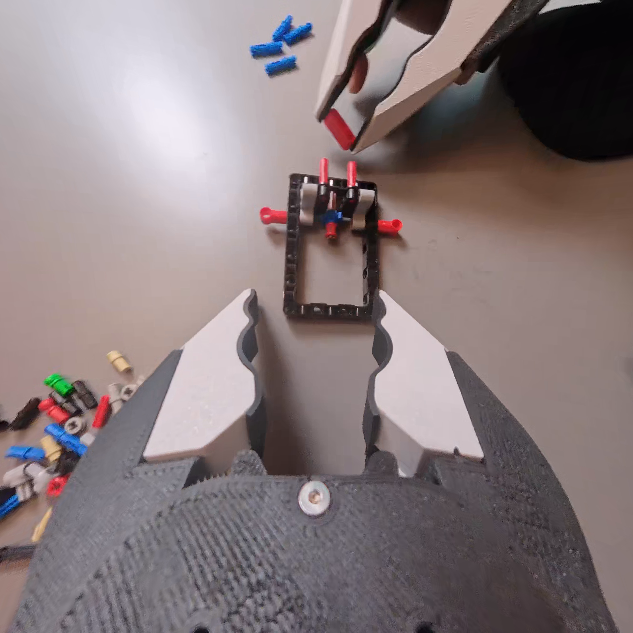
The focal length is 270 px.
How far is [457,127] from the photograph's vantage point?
0.197 meters

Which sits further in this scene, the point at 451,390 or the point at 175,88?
the point at 175,88

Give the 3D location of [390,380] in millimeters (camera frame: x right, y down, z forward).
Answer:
(23, 19, 80)

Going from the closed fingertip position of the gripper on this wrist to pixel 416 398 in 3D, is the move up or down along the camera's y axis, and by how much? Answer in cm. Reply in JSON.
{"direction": "down", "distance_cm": 3.7}

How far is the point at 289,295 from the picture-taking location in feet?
0.501

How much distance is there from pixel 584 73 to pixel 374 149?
0.165m

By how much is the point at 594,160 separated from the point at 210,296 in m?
0.297

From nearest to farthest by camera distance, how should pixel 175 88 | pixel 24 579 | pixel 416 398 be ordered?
pixel 416 398 < pixel 24 579 < pixel 175 88

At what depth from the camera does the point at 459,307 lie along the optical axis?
6.63 inches

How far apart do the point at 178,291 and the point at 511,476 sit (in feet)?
0.537

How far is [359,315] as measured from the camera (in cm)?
15.5

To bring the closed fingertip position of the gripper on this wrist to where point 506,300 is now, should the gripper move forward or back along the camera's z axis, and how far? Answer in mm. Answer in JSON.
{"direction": "forward", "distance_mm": 19}

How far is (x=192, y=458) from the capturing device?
0.199 feet

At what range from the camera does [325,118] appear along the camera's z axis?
165 mm

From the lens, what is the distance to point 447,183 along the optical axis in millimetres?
187

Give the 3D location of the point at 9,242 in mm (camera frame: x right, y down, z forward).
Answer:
(-174, -42, 151)

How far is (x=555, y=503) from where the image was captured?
0.053 meters

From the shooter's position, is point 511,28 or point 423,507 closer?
point 423,507

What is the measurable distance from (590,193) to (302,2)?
0.867 ft

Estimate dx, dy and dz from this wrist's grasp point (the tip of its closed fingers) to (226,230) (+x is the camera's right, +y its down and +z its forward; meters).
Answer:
(-0.056, -0.039, 0.012)

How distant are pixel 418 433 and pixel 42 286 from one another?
7.90 inches

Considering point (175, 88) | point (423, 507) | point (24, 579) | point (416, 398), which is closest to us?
point (423, 507)

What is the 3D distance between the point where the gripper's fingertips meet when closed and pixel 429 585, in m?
0.126

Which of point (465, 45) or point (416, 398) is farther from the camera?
point (465, 45)

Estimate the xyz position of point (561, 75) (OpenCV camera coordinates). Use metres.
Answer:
(0.177, -0.174, 0.192)

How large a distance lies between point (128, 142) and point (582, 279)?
0.314 meters

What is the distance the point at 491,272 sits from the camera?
175mm
